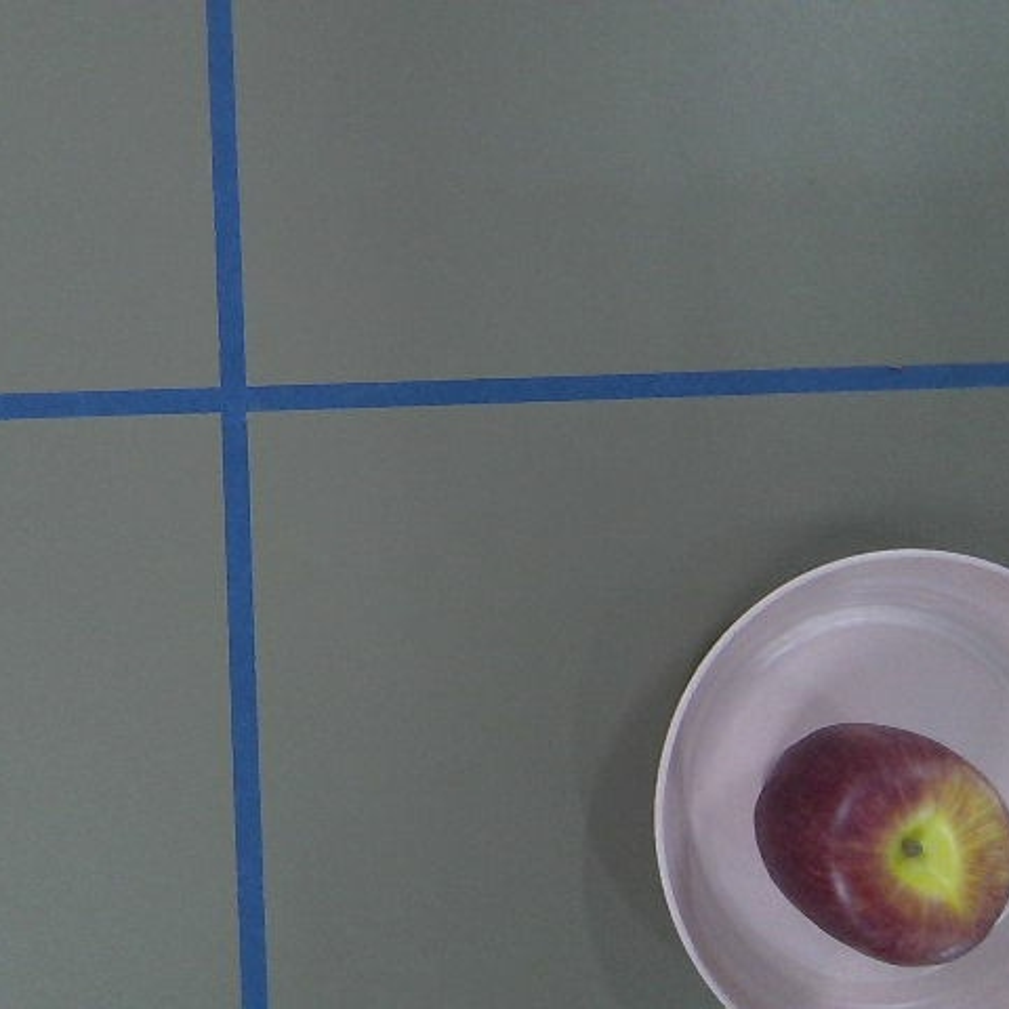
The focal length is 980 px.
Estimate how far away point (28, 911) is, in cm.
36.9
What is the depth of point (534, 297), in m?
0.390
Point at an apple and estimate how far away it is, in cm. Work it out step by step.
Location: (881, 831)
Opposite edges: (838, 938), (935, 743)
Size in the image = √((935 − 838)² + (938 − 743)²) = 218 px
Actual size ≈ 7.3 cm
Depth = focal length × actual size / size in the image = 980 × 7.3 / 218 = 32.8 cm
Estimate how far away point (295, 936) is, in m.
0.374
